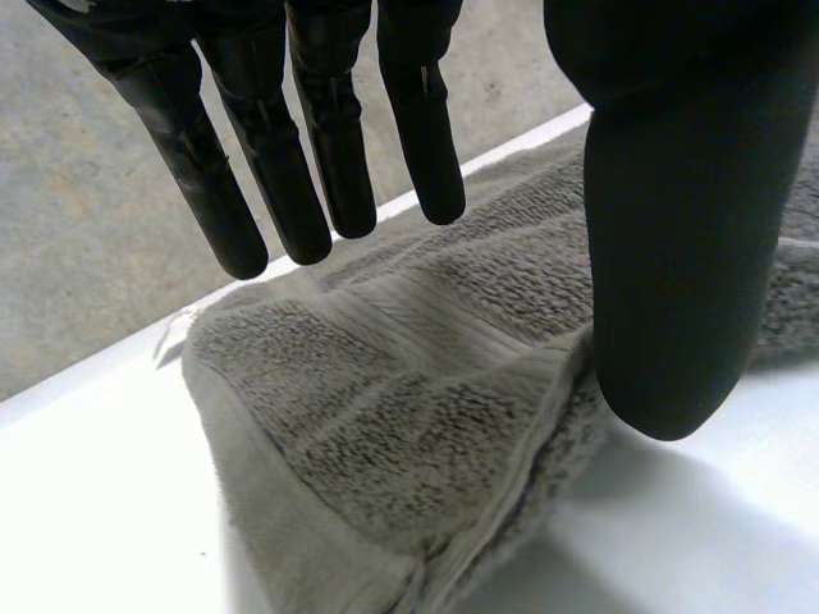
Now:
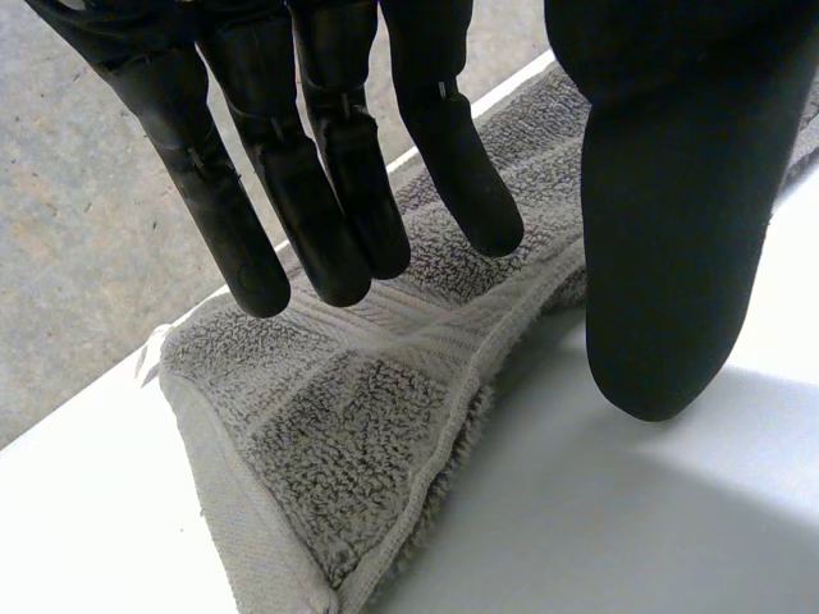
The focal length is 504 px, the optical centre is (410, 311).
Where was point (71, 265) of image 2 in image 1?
[102, 227]
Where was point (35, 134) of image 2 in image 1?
[90, 91]
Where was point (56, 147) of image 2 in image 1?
[109, 107]
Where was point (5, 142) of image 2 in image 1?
[60, 94]
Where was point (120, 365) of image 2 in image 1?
[135, 337]
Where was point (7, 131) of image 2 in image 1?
[64, 83]
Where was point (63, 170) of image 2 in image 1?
[112, 131]
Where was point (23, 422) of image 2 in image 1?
[26, 379]
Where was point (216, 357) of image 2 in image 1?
[253, 353]
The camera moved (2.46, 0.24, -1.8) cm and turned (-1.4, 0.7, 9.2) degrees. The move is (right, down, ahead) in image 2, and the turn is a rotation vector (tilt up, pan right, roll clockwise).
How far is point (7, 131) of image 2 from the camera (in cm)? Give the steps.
Match in image 1: (64, 83)
Lens distortion: small
Corrected for the turn = (64, 83) rotated by (1.4, -0.7, -9.2) degrees = (18, 126)
Disparity in x = 18 - 7 = 11 px
Pixels from centre = 18 - 410 = -392 px
Depth = (focal length * move right - pixels from centre * move ahead) / disparity = (504 * 2.46 - (-392) * (-1.8)) / 11 = (1239.84 - 705.6) / 11 = 534.24 / 11 = 48.6 cm
